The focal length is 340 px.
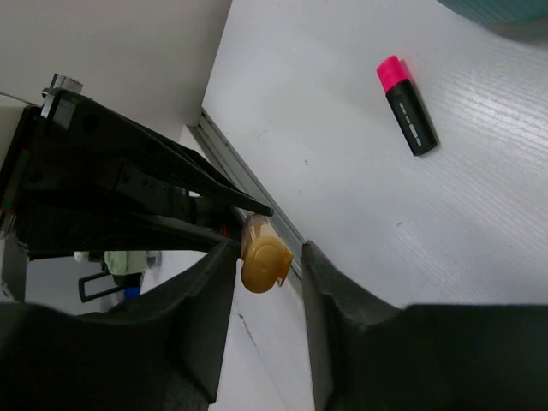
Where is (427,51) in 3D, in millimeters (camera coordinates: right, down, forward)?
(140, -145, 319)

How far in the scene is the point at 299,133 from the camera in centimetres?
47.2

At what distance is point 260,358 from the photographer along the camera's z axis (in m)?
0.524

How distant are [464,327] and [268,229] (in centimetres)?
11.8

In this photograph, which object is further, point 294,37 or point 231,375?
point 231,375

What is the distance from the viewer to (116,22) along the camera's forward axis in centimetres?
63.5

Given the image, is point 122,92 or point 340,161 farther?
point 122,92

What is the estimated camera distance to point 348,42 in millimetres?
403

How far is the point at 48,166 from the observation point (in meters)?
0.155

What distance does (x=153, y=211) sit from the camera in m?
0.227

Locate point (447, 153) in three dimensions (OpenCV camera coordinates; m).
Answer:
(0.149, -0.044, 0.301)

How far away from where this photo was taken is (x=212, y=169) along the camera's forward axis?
0.758 ft

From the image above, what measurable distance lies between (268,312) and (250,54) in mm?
436

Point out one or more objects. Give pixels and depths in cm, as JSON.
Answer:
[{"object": "pink cap", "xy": [393, 74], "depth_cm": 33.2}]

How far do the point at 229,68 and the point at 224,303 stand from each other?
0.617m

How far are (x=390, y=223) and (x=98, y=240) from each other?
27.2 centimetres

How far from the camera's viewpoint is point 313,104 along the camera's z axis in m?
0.450

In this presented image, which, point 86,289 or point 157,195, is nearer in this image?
point 157,195
